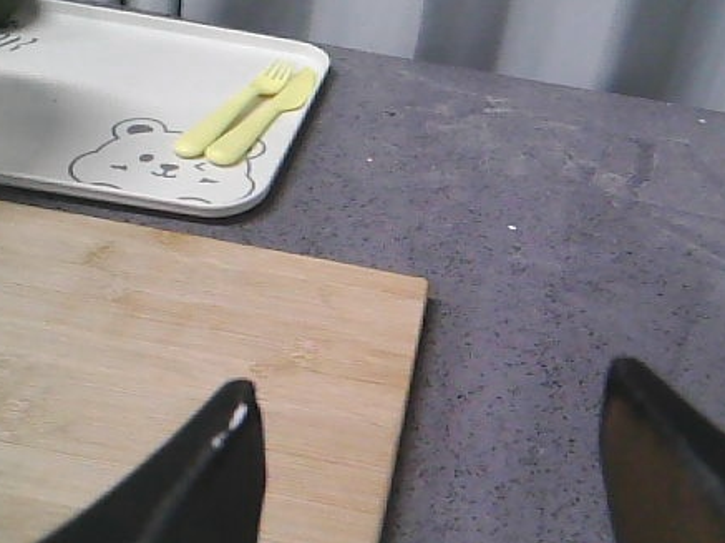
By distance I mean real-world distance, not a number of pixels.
Please compute the straight-line distance between pixel (x=571, y=334) and pixel (x=188, y=62).
The segment joining pixel (x=571, y=334) and pixel (x=188, y=62) has a length of 15.3 inches.

distance camera pixel (x=188, y=62)
From where the picture was taken, pixel (x=188, y=62) is about 26.0 inches away.

Distance from camera to pixel (x=684, y=123) minus distance to pixel (x=571, y=334): what is it?
Compared with pixel (x=571, y=334), pixel (x=684, y=123) is farther from the lens by 9.0 inches.

